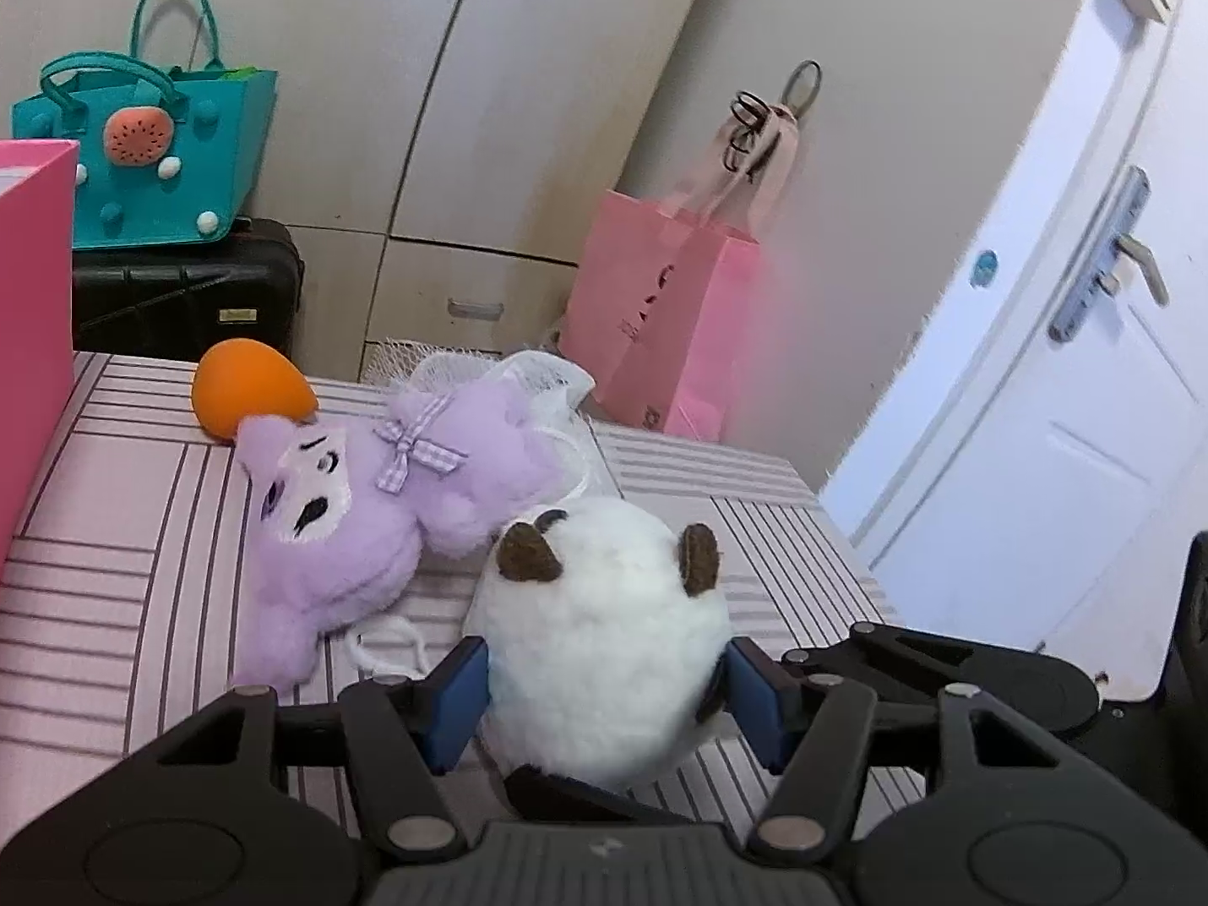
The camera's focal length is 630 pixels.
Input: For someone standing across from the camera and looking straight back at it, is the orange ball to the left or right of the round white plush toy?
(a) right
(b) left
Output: (a) right
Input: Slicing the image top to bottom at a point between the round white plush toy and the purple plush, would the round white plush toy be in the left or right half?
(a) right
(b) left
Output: (a) right
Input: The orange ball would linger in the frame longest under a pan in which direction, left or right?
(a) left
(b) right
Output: (a) left
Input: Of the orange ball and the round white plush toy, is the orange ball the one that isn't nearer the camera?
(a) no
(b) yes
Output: (b) yes
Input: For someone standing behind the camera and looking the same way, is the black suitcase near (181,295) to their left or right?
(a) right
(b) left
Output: (b) left
